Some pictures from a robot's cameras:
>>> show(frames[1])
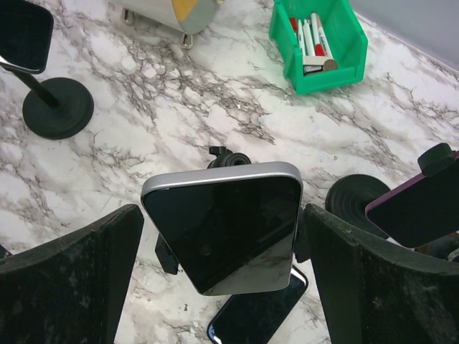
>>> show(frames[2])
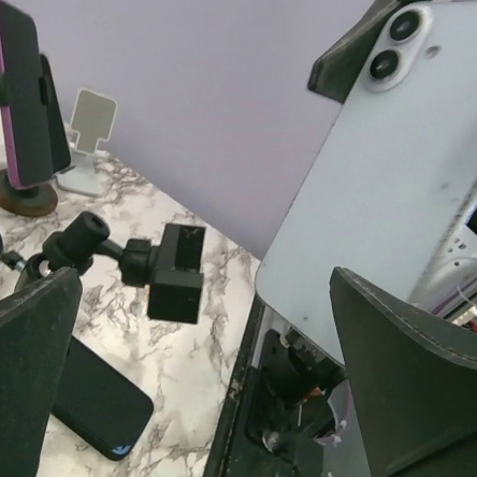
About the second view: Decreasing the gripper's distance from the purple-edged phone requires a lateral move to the left.
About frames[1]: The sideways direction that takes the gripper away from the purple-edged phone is left.
